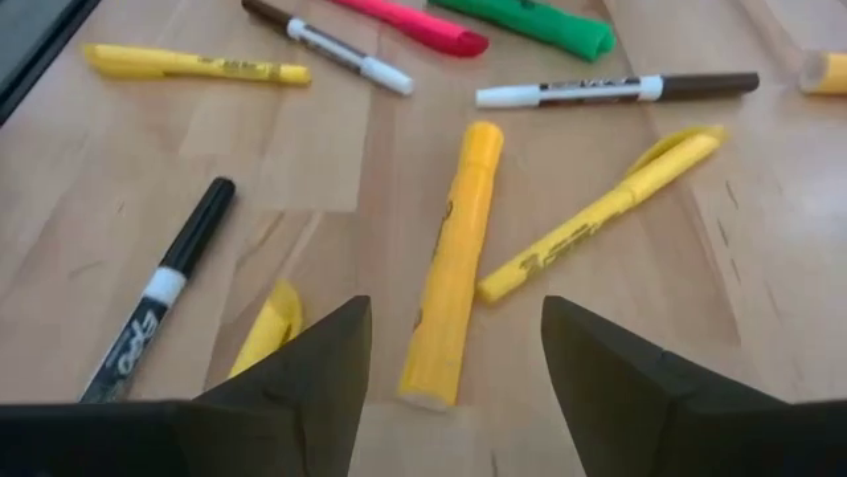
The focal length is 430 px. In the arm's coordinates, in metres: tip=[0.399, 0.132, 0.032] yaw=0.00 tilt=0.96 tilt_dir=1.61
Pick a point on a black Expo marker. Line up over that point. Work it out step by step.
Black Expo marker: pixel (107, 386)
Where the gripper would land: (458, 353)
Error right in the picture ≈ -0.114 m
Error up in the picture ≈ -0.007 m
Picture right, in the arm's axes = (cos(yaw), sin(yaw)) = (cos(0.00), sin(0.00)) = (1.000, 0.000)
Picture up, in the arm's axes = (-sin(yaw), cos(yaw)) = (0.000, 1.000)
Move = error right · picture right + error up · picture up = -0.114 · (1.000, 0.000) + (-0.007) · (0.000, 1.000) = (-0.114, -0.007) m
New position = tip + move = (0.399, 0.132) + (-0.114, -0.007) = (0.285, 0.125) m
Distance to move = √((-0.114)² + (-0.007)²) = 0.114 m
Lined up to begin with (within 0.02 m)? 0.114 ≥ 0.02, so no
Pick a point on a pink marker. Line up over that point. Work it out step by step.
Pink marker: pixel (440, 33)
Where the gripper would land: (458, 353)
Error right in the picture ≈ 0.000 m
Error up in the picture ≈ 0.181 m
Picture right, in the arm's axes = (cos(yaw), sin(yaw)) = (cos(0.00), sin(0.00)) = (1.000, 0.000)
Picture up, in the arm's axes = (-sin(yaw), cos(yaw)) = (0.000, 1.000)
Move = error right · picture right + error up · picture up = 0.000 · (1.000, 0.000) + 0.181 · (0.000, 1.000) = (0.000, 0.181) m
New position = tip + move = (0.399, 0.132) + (0.000, 0.181) = (0.399, 0.313) m
Distance to move = √(0.000² + 0.181²) = 0.181 m
Lined up to begin with (within 0.02 m)? 0.181 ≥ 0.02, so no
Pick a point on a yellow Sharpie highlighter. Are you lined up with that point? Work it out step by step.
Yellow Sharpie highlighter: pixel (683, 147)
Where the gripper would land: (458, 353)
Error right in the picture ≈ 0.102 m
Error up in the picture ≈ 0.090 m
Picture right, in the arm's axes = (cos(yaw), sin(yaw)) = (cos(0.00), sin(0.00)) = (1.000, 0.000)
Picture up, in the arm's axes = (-sin(yaw), cos(yaw)) = (0.000, 1.000)
Move = error right · picture right + error up · picture up = 0.102 · (1.000, 0.000) + 0.090 · (0.000, 1.000) = (0.102, 0.090) m
New position = tip + move = (0.399, 0.132) + (0.102, 0.090) = (0.501, 0.222) m
Distance to move = √(0.102² + 0.090²) = 0.136 m
Lined up (within 0.02 m)? 0.136 ≥ 0.02, so no
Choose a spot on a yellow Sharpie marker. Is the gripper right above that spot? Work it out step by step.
Yellow Sharpie marker: pixel (122, 61)
Where the gripper would land: (458, 353)
Error right in the picture ≈ -0.176 m
Error up in the picture ≈ 0.168 m
Picture right, in the arm's axes = (cos(yaw), sin(yaw)) = (cos(0.00), sin(0.00)) = (1.000, 0.000)
Picture up, in the arm's axes = (-sin(yaw), cos(yaw)) = (0.000, 1.000)
Move = error right · picture right + error up · picture up = -0.176 · (1.000, 0.000) + 0.168 · (0.000, 1.000) = (-0.176, 0.168) m
New position = tip + move = (0.399, 0.132) + (-0.176, 0.168) = (0.223, 0.300) m
Distance to move = √((-0.176)² + 0.168²) = 0.243 m
Lined up (within 0.02 m)? 0.243 ≥ 0.02, so no
